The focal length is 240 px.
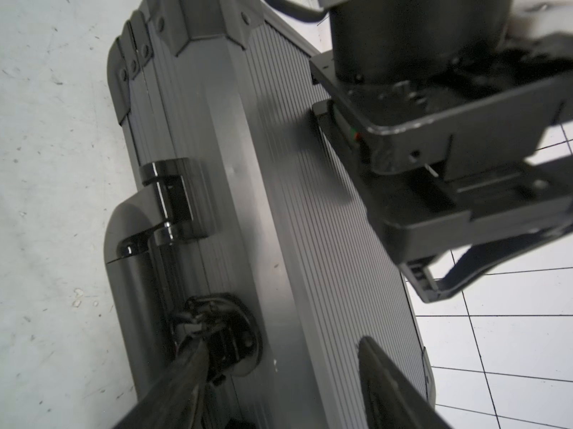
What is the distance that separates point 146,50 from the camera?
12.1 cm

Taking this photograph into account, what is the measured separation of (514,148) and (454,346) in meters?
0.449

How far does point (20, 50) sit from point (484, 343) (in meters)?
0.583

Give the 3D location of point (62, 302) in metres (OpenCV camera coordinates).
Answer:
(-0.111, 0.041, 0.118)

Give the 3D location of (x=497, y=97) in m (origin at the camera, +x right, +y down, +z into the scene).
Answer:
(0.053, -0.027, 0.061)

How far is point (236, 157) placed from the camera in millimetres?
104

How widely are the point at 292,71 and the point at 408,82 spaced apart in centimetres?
8.9

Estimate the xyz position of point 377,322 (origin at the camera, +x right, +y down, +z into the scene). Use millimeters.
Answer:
(65, 72, 172)

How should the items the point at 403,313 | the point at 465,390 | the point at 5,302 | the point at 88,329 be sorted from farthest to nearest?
the point at 465,390 → the point at 403,313 → the point at 88,329 → the point at 5,302

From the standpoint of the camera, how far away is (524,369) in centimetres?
35.5

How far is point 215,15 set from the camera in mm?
106

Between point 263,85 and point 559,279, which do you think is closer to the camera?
point 263,85

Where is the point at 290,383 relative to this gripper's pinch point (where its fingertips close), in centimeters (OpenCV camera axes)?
(-0.2, 1.5, 0.6)

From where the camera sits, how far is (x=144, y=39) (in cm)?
12.2

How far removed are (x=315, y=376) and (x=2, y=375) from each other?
0.429 ft

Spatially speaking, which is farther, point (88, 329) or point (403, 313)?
point (403, 313)

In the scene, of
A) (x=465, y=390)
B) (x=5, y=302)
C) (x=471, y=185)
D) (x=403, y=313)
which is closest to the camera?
(x=471, y=185)

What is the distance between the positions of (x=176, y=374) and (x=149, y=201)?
0.070 meters

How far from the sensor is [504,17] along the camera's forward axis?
0.077m

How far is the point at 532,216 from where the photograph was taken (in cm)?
6.6

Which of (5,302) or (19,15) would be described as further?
(19,15)

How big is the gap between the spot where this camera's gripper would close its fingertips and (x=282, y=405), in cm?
2.6

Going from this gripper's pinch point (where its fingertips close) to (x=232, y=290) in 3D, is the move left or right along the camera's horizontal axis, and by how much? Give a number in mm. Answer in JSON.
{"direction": "left", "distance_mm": 28}

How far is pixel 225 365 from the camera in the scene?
97 mm

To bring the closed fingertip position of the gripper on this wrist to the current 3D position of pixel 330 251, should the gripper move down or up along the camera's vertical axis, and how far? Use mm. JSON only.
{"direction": "up", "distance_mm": 31}

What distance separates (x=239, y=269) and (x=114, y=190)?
103 mm

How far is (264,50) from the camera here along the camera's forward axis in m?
0.132
